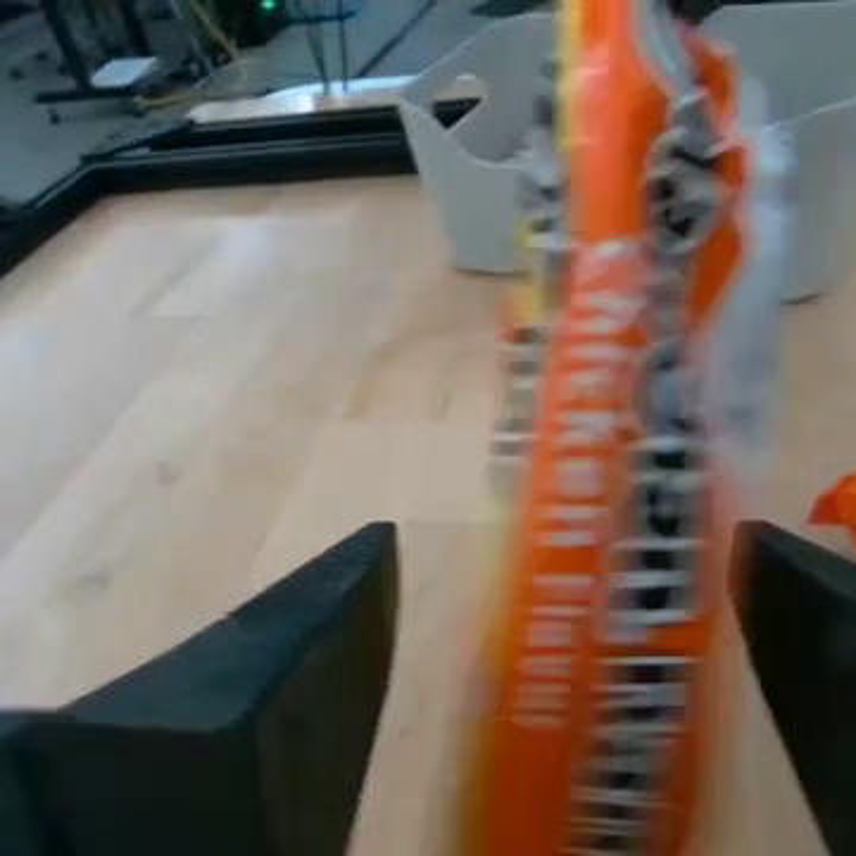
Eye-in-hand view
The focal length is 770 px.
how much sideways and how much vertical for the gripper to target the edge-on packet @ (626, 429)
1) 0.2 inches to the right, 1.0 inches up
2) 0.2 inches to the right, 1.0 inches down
1
